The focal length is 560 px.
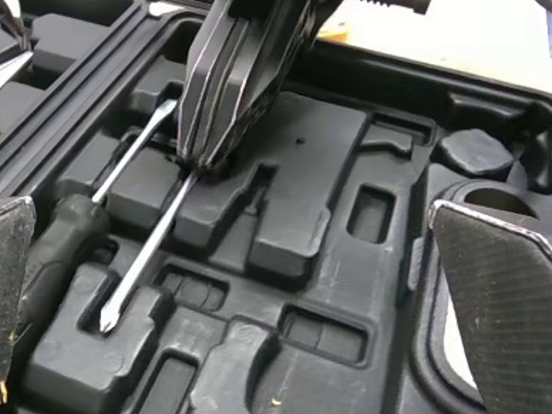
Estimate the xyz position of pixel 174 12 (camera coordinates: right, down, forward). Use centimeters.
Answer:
(-4.9, -9.2, 26.6)

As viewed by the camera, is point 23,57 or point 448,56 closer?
point 23,57

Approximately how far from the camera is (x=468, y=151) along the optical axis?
0.241 metres

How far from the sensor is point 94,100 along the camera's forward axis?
0.706 feet

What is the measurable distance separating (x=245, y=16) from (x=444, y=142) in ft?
0.319

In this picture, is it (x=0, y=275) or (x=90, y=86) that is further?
(x=90, y=86)

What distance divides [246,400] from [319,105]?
0.137 meters

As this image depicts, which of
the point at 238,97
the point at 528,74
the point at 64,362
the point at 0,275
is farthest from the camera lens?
the point at 528,74

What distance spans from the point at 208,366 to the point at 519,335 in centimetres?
9.7

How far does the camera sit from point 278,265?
0.189 metres

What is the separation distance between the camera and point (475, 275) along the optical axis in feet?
0.299

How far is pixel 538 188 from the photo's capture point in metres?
0.231

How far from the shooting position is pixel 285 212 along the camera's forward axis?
0.659ft

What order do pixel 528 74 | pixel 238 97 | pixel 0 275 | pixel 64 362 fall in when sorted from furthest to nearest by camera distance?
pixel 528 74, pixel 238 97, pixel 64 362, pixel 0 275

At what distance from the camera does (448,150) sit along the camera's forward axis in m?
0.241

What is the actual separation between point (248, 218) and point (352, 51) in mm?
104

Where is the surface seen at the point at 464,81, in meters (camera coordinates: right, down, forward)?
(0.080, -0.054, 0.257)

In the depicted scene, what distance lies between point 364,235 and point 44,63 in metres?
0.155

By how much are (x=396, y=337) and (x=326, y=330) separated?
0.89 inches

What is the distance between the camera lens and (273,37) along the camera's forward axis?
0.211m

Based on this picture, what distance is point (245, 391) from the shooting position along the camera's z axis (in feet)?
0.504

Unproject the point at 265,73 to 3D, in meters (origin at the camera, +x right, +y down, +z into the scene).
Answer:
(-0.005, -0.049, 0.211)

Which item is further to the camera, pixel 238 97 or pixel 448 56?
pixel 448 56
